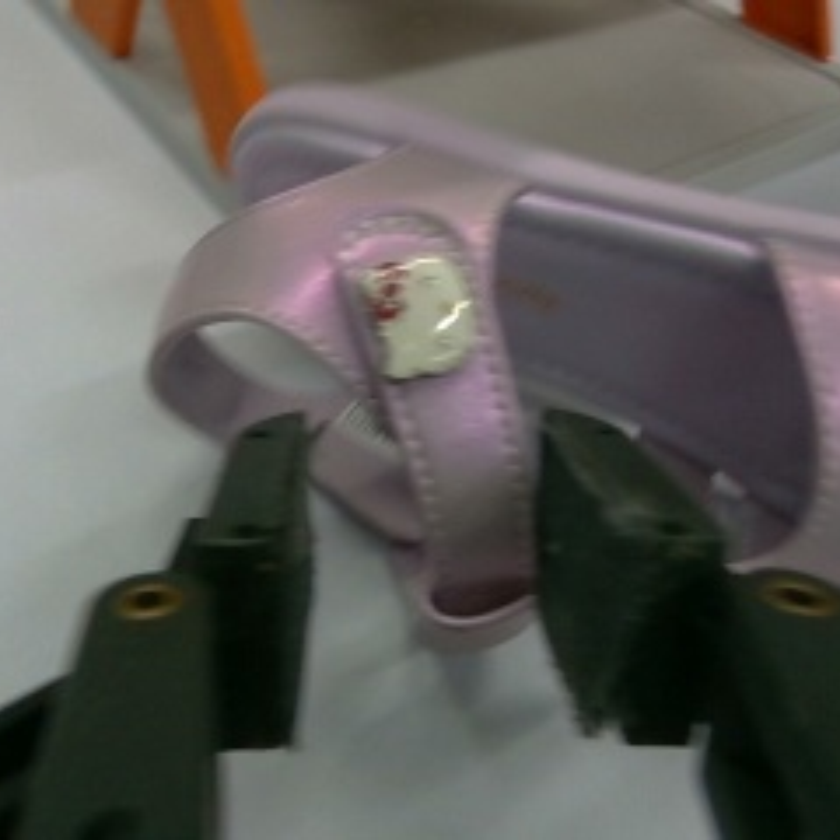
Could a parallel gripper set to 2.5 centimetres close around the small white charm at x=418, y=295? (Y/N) Y
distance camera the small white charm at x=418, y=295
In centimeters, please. Roughly 8.9 centimetres
